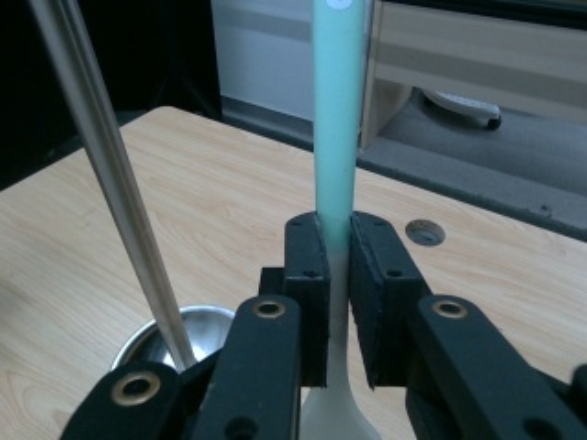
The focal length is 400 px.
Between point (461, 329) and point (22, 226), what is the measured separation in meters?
0.60

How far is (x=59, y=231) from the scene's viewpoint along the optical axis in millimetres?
516

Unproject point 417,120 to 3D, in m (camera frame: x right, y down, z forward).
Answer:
(0.609, -0.491, 1.944)

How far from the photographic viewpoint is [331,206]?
95 mm

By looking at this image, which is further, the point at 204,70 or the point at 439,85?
the point at 204,70

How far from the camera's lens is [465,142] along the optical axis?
1.79m

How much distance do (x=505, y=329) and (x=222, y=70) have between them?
173.4 cm

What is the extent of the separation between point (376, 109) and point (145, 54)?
1001 millimetres

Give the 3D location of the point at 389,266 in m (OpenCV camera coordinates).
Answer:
(0.019, 0.009, 0.078)

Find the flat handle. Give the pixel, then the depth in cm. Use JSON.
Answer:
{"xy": [336, 110], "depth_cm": 8.3}

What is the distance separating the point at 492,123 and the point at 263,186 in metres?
1.65

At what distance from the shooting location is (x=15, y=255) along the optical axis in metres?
0.48

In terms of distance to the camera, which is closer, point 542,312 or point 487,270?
point 542,312

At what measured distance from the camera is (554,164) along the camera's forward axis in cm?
166.3

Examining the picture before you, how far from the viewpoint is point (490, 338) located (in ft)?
0.20

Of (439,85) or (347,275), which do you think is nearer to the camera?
(347,275)

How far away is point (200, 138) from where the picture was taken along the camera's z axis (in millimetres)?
681

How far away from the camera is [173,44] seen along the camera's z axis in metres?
1.52
